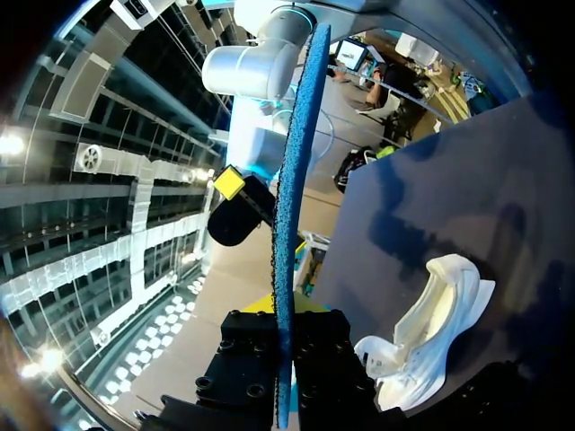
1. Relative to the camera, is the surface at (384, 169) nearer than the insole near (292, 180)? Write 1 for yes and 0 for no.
0
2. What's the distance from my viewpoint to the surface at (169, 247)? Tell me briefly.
587 centimetres, roughly.
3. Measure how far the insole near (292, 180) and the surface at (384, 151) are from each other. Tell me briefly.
217 centimetres
